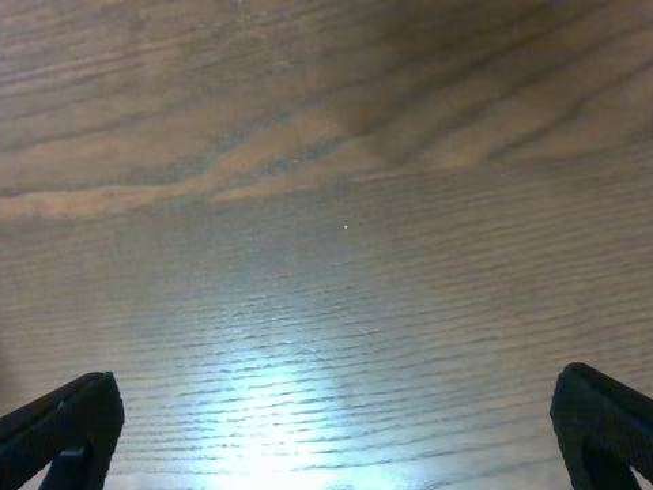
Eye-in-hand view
The distance between the lens and the spot at pixel x=404, y=189 is 22.1 centimeters.
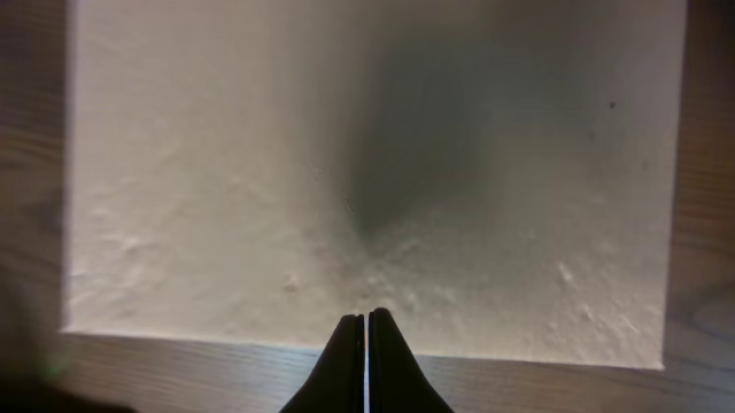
The distance between the lens and the spot at pixel x=312, y=126 is 12.7 centimeters.
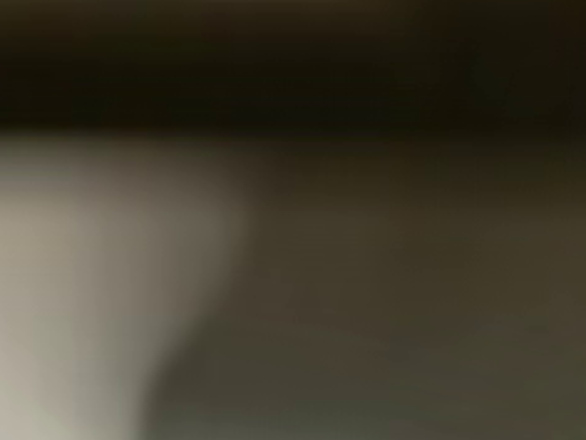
The distance between the lens and the spot at pixel x=266, y=23 is 21.7 centimeters.
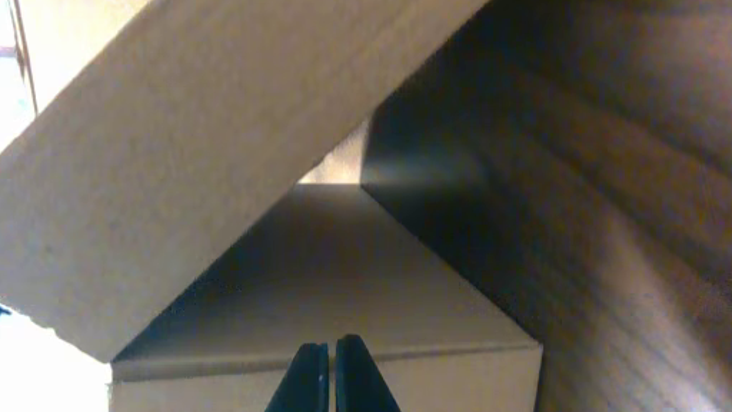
The distance between the lens and the spot at pixel x=119, y=46 is 6.8 centimeters.
